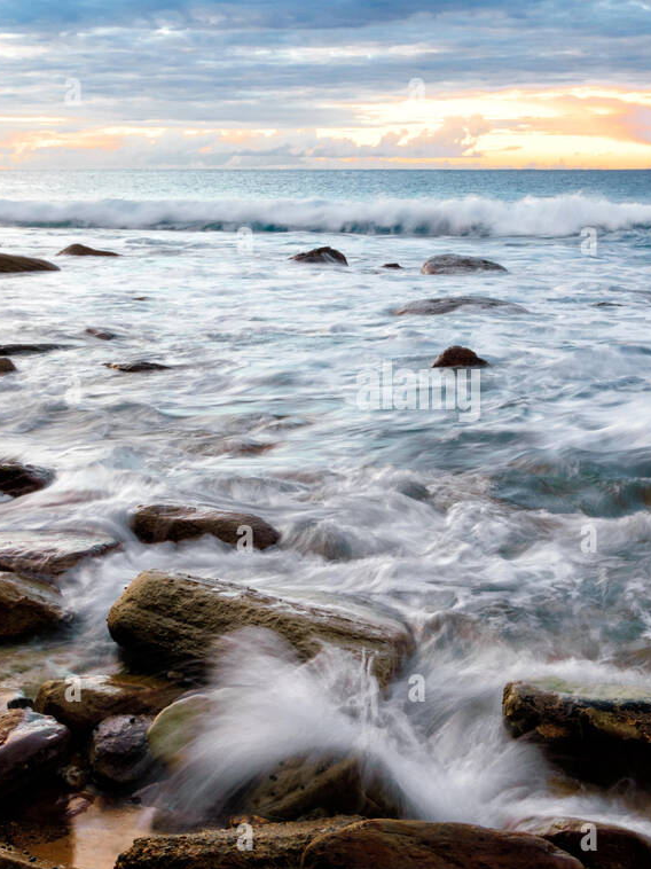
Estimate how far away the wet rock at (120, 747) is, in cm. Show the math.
Edge pixels: (119, 715), (119, 789)
True size ≈ 24.5 cm
Apparent size = 789 - 715 = 74 px
Focal length ≈ 1000 px
Distance from the camera = focal length · true size / apparent size = 1000 · 24.5 / 74 = 331.1 cm
